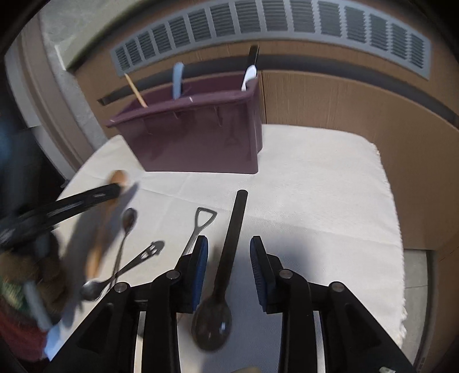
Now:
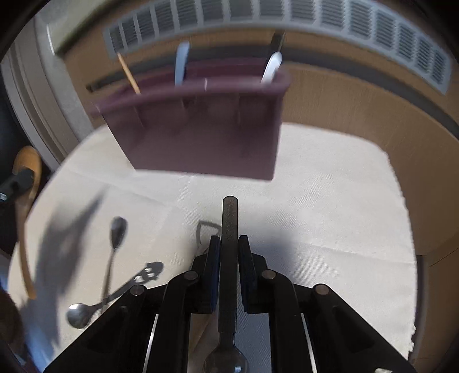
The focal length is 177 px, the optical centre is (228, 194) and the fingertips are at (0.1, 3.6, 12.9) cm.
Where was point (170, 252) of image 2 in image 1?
[171, 232]
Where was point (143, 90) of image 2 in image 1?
[148, 103]
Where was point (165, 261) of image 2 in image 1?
[166, 240]
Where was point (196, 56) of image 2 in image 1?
[192, 71]
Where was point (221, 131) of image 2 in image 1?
[209, 134]
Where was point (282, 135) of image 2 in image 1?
[266, 135]
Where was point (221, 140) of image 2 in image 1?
[209, 142]
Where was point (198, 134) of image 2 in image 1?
[191, 138]
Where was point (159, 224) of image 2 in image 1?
[163, 212]
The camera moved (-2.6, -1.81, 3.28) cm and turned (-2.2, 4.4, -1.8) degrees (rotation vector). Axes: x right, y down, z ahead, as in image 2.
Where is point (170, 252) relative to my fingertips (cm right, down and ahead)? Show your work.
Same point in image 1: (171, 232)
Lens distortion: small
Without the rotation = (171, 232) rotated by (2.2, -4.4, 1.8) degrees = (155, 224)
Disparity in y = 224 - 252 = -28 px
Pixels from centre = 224 - 194 = 30 px
Depth = (focal length * move down - pixels from centre * move ahead) / disparity = (177 * (-1.81) - 30 * 3.28) / (-28) = (-320.37 - 98.4) / (-28) = -418.77 / (-28) = 15.0 cm
Right of the camera: about -5.3 cm
Down from the camera: about 5.2 cm
Offset = (right, down, depth) - fingertips = (-5.3, 5.2, 15.0) - (0.1, 3.6, 12.9) = (-5.4, 1.6, 2.1) cm
Would the fingertips close on that exact spot? no
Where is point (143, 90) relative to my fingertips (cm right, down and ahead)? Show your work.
Same point in image 1: (148, 103)
Lens distortion: too large to triangulate
Estimated depth: about 17.8 cm
Right of the camera: about -10.9 cm
Down from the camera: about -13.4 cm
Offset = (right, down, depth) - fingertips = (-10.9, -13.4, 17.8) - (0.1, 3.6, 12.9) = (-11.0, -17.0, 4.9) cm
Would the fingertips close on that exact spot? no
